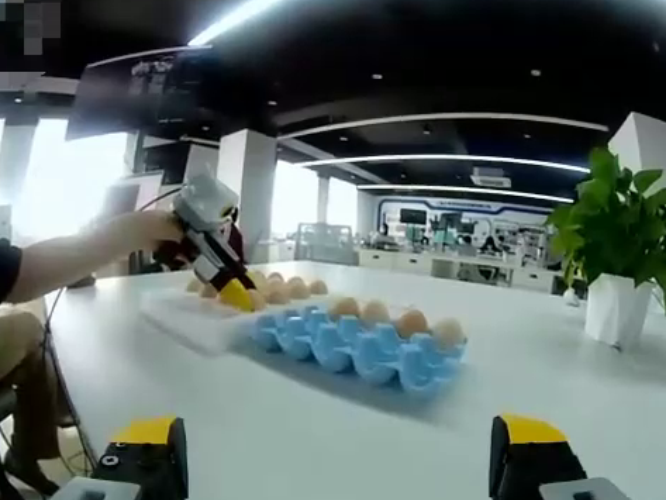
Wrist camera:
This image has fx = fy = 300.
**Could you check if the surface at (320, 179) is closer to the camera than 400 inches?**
yes

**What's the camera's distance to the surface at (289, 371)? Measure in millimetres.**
291 millimetres or so.

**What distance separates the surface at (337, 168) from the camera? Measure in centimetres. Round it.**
Maybe 551 centimetres.

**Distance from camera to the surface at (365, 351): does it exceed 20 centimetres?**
yes

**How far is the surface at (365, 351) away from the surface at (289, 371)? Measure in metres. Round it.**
They're about 0.08 metres apart.

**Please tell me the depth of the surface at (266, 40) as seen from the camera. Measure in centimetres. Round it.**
Close to 223 centimetres.

